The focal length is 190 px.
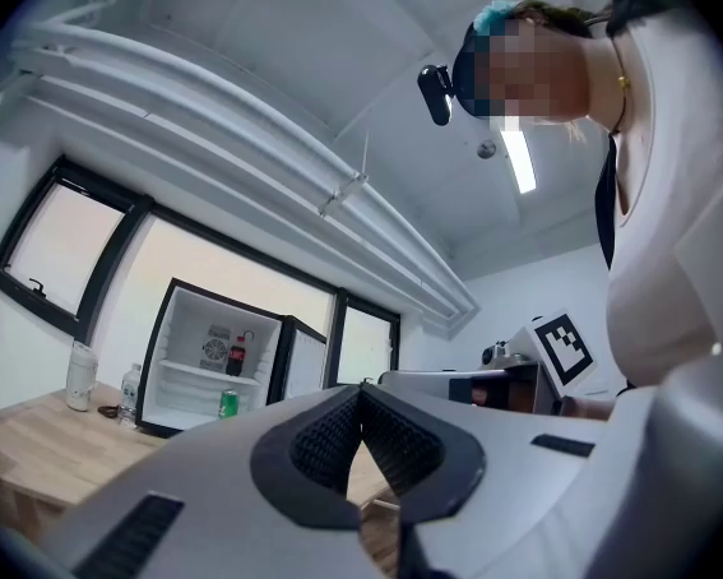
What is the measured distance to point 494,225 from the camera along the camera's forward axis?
2.605 m

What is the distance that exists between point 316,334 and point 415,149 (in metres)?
2.132

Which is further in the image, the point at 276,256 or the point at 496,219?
the point at 496,219

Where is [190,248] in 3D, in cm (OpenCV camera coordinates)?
(-113.2, -27.2, 99.9)

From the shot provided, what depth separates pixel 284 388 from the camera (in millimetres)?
580

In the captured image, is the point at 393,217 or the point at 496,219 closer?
the point at 393,217

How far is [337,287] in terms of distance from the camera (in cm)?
176.6

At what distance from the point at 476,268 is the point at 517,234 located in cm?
83.7

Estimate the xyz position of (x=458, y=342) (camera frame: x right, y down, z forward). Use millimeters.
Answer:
(1376, 754, 2537)

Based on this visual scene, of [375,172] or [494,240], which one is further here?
[494,240]

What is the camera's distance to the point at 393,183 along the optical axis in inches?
87.04

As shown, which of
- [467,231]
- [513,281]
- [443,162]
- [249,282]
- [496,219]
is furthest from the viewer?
[467,231]

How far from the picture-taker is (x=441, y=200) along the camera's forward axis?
2.385 m

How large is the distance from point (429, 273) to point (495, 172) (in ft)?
5.217

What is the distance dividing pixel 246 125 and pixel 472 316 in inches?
121.37

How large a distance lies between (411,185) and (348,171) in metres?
1.622

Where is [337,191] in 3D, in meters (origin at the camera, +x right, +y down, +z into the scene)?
(-0.141, -0.578, 1.054)

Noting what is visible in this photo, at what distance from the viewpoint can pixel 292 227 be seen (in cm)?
124.9

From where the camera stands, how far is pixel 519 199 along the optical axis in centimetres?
213.0

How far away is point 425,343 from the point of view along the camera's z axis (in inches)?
85.55

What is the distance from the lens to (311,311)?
1.574 m

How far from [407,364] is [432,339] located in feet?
1.802

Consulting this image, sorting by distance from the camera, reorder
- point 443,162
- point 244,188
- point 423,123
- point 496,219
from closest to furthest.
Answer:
point 244,188 → point 423,123 → point 443,162 → point 496,219
